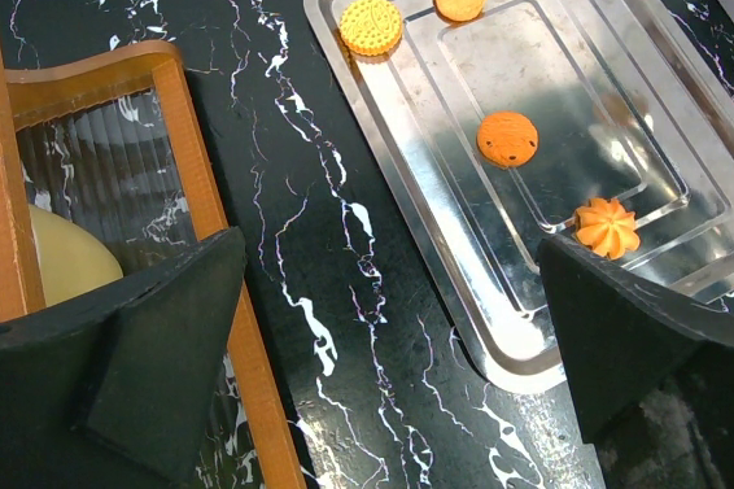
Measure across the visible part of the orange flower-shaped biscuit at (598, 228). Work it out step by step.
Physical size ≈ 4.2 cm
Endpoints: (576, 228), (637, 228)
Size in the image = 637 − 576 = 61 px
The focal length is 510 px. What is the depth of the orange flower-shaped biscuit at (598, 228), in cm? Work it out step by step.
Distance from the camera = focal length × physical size ÷ size in the image = 510 × 4.2 ÷ 61 = 35.1 cm
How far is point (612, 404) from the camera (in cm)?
10.2
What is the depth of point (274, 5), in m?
0.404
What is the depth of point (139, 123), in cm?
36.7
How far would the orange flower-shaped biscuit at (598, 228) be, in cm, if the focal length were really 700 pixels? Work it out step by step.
Distance from the camera = focal length × physical size ÷ size in the image = 700 × 4.2 ÷ 61 = 48.2 cm
